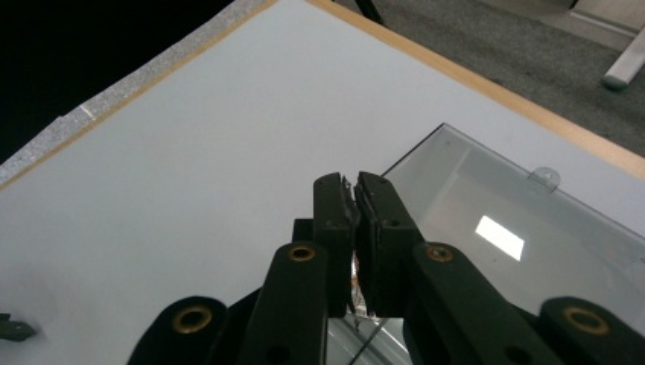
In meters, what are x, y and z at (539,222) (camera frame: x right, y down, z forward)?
(0.166, 0.031, 0.250)

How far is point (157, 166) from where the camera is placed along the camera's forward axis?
306 mm

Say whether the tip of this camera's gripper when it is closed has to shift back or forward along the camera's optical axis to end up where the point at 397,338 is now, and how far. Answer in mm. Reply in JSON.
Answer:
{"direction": "forward", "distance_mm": 103}

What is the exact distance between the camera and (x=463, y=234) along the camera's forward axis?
25.0 centimetres

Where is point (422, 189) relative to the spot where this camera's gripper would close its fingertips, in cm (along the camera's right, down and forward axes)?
(7.3, -0.1, 15.7)

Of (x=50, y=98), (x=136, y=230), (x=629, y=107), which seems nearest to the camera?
(x=136, y=230)

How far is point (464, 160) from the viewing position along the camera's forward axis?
0.279 metres

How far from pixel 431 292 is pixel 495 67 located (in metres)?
1.396

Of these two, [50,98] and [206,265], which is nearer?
[206,265]

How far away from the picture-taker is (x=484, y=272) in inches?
9.31

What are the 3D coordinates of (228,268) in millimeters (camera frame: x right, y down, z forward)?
(-72, 67, 255)

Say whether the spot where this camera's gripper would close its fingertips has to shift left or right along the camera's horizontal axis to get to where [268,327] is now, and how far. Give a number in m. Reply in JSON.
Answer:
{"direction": "left", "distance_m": 0.017}

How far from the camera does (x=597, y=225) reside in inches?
9.69

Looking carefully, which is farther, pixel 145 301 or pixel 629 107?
pixel 629 107

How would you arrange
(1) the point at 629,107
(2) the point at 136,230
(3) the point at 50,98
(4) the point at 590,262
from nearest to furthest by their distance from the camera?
(4) the point at 590,262 < (2) the point at 136,230 < (3) the point at 50,98 < (1) the point at 629,107

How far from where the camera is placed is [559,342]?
0.175ft

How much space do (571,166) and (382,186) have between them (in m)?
0.254

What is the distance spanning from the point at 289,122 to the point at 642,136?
128.2 cm

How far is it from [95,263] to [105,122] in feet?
0.500

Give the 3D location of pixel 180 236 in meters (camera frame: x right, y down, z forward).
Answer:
(-0.116, 0.045, 0.271)

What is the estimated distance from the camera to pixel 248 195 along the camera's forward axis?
28.3 cm

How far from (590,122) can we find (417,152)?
1151 mm

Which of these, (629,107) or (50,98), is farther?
(629,107)

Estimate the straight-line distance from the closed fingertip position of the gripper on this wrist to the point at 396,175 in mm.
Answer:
172

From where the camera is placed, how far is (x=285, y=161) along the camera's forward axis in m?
0.296

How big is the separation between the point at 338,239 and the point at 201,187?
0.786 feet

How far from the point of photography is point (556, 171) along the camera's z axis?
260 mm
